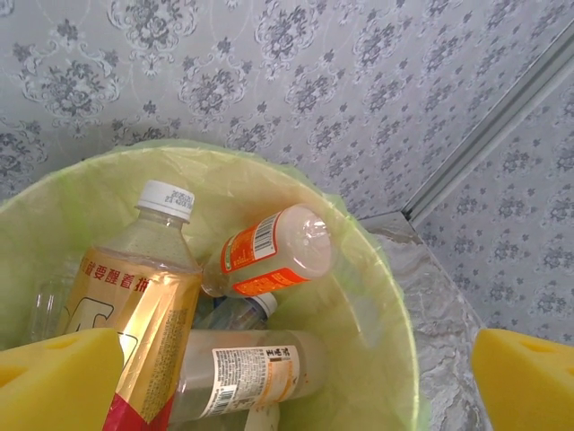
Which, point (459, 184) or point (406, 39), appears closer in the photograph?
point (406, 39)

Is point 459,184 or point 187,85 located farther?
point 459,184

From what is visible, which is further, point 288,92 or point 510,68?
point 510,68

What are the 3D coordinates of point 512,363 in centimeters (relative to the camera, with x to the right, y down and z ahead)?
(4.9, 3.2, 7.7)

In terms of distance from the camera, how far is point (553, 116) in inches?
22.77

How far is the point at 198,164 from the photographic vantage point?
271 mm

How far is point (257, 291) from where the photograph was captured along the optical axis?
0.294 m

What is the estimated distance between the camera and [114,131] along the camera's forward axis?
12.63 inches

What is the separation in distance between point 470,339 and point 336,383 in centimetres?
45.8

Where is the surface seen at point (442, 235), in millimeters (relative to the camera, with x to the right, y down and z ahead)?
(343, 45, 795)

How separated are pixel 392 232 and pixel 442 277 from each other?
0.134 m

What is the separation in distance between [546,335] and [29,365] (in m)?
0.798

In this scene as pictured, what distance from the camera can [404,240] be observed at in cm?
74.5

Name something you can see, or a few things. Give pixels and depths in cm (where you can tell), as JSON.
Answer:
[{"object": "clear bottle", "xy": [243, 372]}, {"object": "orange-labelled bottle", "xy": [270, 256], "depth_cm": 25.7}, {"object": "amber-filled bottle", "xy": [135, 306], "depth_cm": 17.2}]

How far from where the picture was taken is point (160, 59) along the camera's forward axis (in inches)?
11.28

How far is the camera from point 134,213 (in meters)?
0.251

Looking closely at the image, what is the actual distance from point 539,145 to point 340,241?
52.8 centimetres

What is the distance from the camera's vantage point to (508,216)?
0.668 metres
